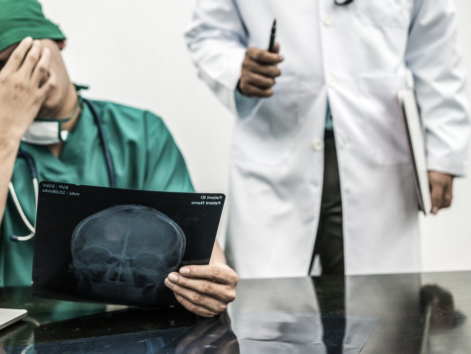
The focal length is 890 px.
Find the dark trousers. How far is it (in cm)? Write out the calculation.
Location: (330, 214)
Edges: (330, 273), (331, 131)
Apparent size = √((331 - 330)² + (273 - 131)²) = 142 px
Real size ≈ 29.7 cm
Depth = focal length · real size / apparent size = 890 · 29.7 / 142 = 186.1 cm
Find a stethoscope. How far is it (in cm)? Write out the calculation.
Location: (34, 173)
Edges: (10, 236), (104, 130)
Apparent size = √((104 - 10)² + (236 - 130)²) = 142 px
Real size ≈ 26.7 cm
Depth = focal length · real size / apparent size = 890 · 26.7 / 142 = 167.3 cm
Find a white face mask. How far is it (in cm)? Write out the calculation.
Location: (50, 127)
Edges: (29, 143), (86, 87)
Apparent size = √((86 - 29)² + (143 - 87)²) = 80 px
Real size ≈ 15.0 cm
Depth = focal length · real size / apparent size = 890 · 15.0 / 80 = 166.9 cm
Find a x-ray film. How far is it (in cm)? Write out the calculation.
Location: (119, 242)
Edges: (35, 251), (216, 231)
Apparent size = √((216 - 35)² + (251 - 231)²) = 182 px
Real size ≈ 26.8 cm
Depth = focal length · real size / apparent size = 890 · 26.8 / 182 = 131.1 cm
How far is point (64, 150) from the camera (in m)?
1.700
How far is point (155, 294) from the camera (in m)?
1.358
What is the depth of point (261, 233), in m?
1.851
